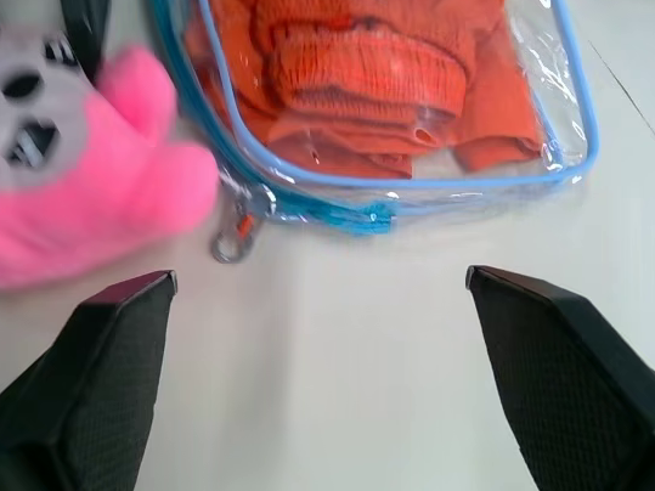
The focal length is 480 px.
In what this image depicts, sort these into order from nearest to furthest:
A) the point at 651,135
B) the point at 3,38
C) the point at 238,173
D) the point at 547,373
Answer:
the point at 547,373 < the point at 3,38 < the point at 238,173 < the point at 651,135

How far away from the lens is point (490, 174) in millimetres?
252

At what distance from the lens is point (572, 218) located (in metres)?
0.274

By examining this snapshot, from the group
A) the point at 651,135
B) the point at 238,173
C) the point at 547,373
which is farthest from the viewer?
the point at 651,135

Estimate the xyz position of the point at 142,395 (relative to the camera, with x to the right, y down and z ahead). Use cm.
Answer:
(-3.1, 2.5, 7.8)

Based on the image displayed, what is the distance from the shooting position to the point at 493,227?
25.3cm

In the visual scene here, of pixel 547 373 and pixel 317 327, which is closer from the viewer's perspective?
pixel 547 373

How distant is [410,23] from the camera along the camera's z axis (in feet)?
0.726

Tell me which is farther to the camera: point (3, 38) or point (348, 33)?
point (348, 33)

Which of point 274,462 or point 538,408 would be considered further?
point 274,462

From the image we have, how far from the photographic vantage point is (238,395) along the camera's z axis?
0.195m

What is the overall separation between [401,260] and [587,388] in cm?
16.7

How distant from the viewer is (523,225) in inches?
10.24

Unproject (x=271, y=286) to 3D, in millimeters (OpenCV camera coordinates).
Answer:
(-25, 18, 213)

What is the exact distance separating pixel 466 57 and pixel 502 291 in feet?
0.602

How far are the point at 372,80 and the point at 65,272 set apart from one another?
143 mm

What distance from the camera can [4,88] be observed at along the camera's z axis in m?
0.135

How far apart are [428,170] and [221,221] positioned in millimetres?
102

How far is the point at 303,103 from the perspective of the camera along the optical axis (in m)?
0.200

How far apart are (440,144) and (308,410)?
0.138m

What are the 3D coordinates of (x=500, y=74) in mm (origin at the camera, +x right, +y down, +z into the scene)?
(92, -91, 259)

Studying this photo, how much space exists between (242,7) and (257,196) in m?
0.078

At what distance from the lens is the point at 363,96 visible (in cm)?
20.7
